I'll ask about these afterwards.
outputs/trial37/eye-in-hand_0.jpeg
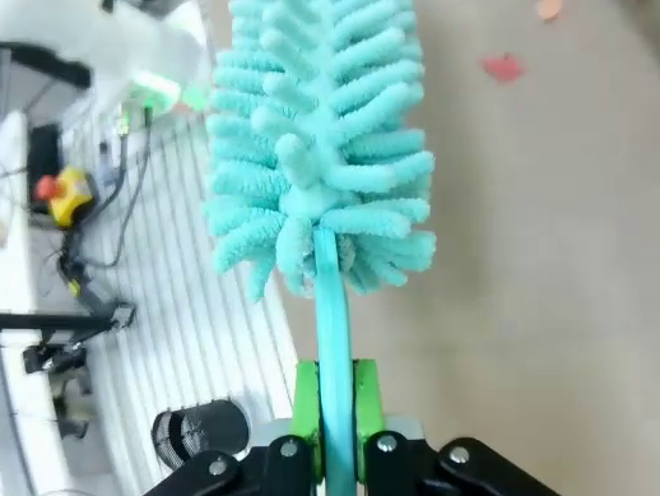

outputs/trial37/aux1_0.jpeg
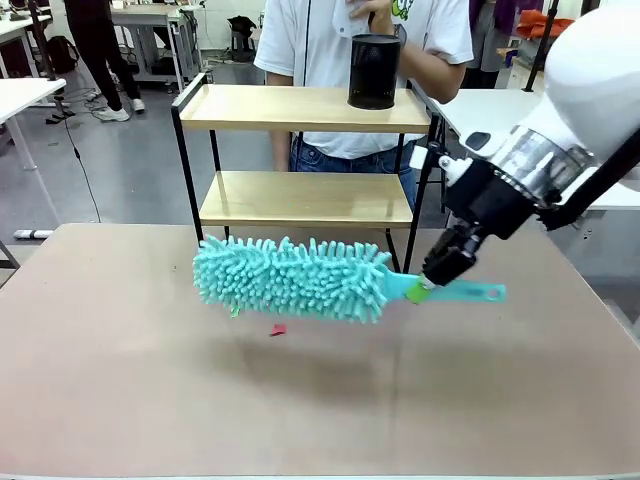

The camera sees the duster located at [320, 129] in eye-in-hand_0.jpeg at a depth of five inches.
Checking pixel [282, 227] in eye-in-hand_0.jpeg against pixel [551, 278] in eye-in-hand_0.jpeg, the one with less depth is pixel [282, 227] in eye-in-hand_0.jpeg.
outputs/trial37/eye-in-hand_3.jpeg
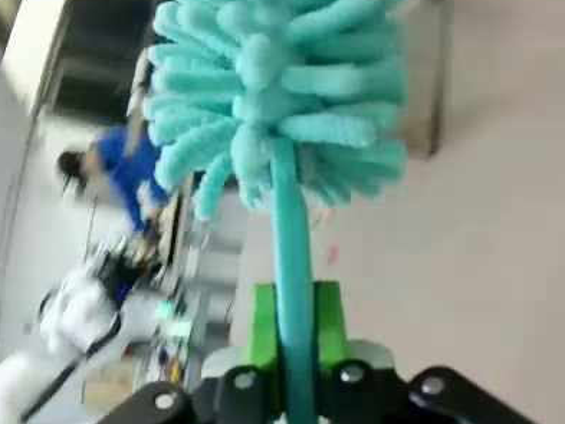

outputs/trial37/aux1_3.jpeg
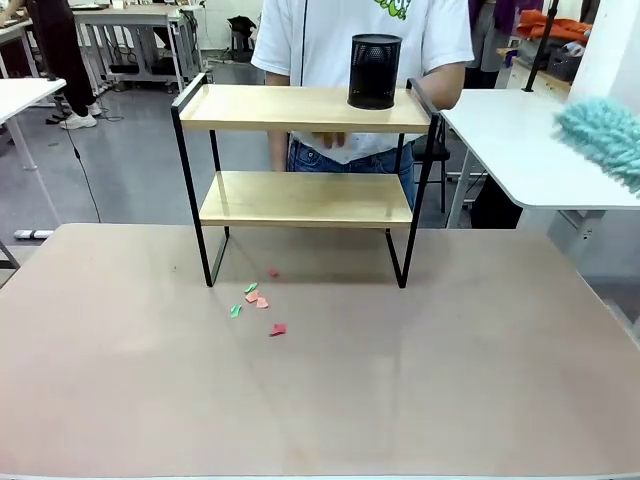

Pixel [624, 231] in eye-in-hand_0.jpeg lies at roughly eleven inches from the camera.
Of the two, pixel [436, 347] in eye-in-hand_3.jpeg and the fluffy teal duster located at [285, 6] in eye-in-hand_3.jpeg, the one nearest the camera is the fluffy teal duster located at [285, 6] in eye-in-hand_3.jpeg.
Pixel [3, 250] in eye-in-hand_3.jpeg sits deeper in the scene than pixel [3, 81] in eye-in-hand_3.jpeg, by forty-eight inches.
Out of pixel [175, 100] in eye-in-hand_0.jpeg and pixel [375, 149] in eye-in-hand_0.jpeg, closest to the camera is pixel [375, 149] in eye-in-hand_0.jpeg.
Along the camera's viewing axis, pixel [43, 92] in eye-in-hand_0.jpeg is ninety-one inches out.
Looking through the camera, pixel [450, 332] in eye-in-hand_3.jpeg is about twenty inches away.
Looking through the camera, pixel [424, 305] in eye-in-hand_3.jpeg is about twenty-two inches away.
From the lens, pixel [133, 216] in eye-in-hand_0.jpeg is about twenty-eight inches away.
